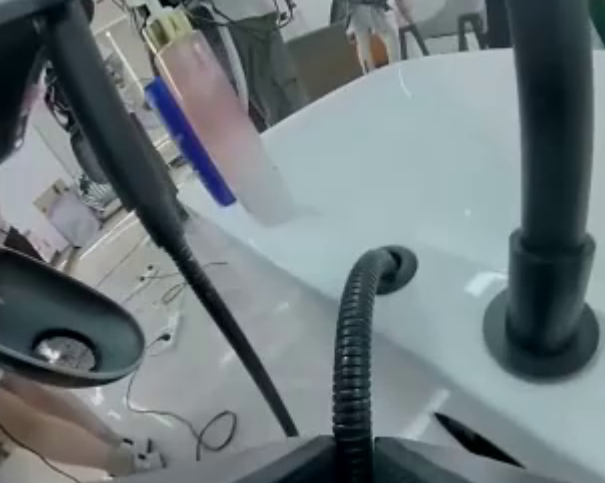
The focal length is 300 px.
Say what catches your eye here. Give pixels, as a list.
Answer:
- black ribbed hose (349, 371)

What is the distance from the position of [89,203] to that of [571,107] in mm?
5404

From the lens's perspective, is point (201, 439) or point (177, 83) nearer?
point (177, 83)

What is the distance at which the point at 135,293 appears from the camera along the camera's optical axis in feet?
6.007

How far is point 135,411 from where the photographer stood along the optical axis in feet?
3.421

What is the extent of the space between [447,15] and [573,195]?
5.936ft

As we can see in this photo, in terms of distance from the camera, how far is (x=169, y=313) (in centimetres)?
143.3

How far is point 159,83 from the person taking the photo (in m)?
0.325

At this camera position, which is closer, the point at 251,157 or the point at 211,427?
the point at 251,157

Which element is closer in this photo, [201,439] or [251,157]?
[251,157]

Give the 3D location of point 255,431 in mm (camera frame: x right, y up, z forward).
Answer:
(-149, -534, 762)

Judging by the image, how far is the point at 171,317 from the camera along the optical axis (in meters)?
1.370

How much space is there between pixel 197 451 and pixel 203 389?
21.8cm

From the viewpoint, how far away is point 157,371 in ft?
3.786

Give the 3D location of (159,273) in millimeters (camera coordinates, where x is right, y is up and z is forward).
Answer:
(-903, -184, 1849)

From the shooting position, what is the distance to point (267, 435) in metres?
0.736

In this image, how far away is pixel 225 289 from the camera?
1.373 m

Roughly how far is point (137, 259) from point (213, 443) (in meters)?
1.868
